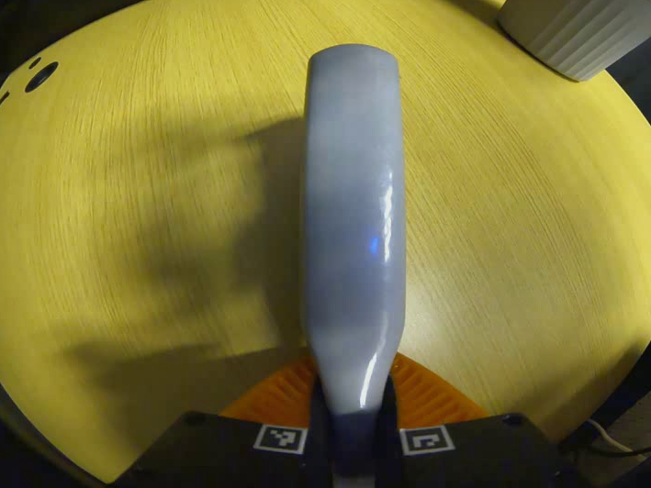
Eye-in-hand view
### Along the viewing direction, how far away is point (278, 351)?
It's about 13.6cm away.

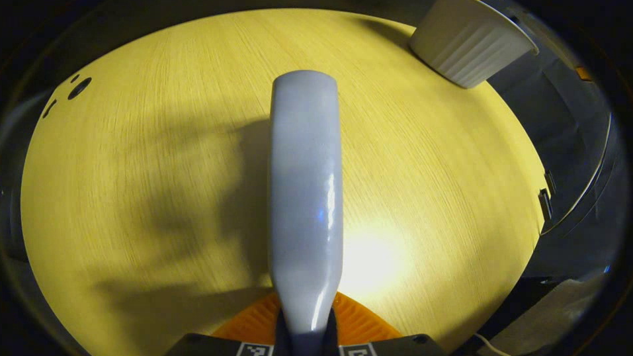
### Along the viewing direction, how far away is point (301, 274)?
It's about 8.4cm away.

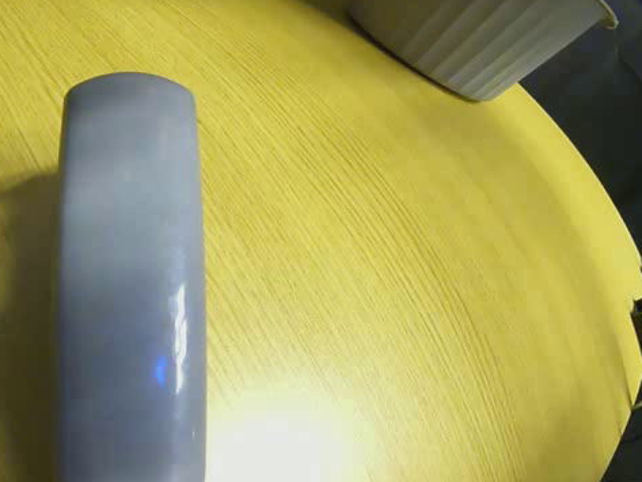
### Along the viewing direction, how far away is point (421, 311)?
It's about 20.3cm away.

